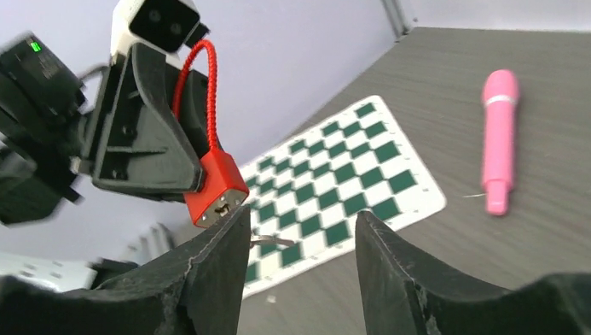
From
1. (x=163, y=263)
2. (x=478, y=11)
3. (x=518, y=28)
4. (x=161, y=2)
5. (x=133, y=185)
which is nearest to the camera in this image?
(x=163, y=263)

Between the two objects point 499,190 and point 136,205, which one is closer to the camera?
point 499,190

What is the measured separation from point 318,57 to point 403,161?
1.319ft

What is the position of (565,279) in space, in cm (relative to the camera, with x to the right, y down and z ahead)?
(2.6, 1.1, 3.4)

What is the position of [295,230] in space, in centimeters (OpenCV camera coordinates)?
(0.0, 9.6, 56.2)

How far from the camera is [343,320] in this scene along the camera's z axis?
41.4 centimetres

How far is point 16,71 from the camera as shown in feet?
0.876

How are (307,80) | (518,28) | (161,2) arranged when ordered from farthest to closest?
(307,80)
(518,28)
(161,2)

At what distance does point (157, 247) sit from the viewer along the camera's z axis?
74.0 centimetres

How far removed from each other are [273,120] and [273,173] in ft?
0.609

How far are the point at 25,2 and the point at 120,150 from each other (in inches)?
20.81

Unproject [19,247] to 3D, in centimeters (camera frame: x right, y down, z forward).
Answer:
(-51.6, 14.9, 69.5)

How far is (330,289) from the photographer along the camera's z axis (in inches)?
17.87

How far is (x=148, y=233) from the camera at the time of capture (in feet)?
2.603

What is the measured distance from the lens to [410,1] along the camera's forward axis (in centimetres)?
82.9

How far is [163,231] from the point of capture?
0.776 m

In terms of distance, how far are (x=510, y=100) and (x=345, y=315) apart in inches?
13.68

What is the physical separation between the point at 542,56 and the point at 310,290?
0.492 m

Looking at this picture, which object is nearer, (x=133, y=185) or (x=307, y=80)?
(x=133, y=185)

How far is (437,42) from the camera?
2.444ft

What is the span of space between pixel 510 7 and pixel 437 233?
0.463 m

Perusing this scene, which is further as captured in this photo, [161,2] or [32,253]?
[32,253]

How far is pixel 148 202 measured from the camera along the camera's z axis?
78.0 centimetres
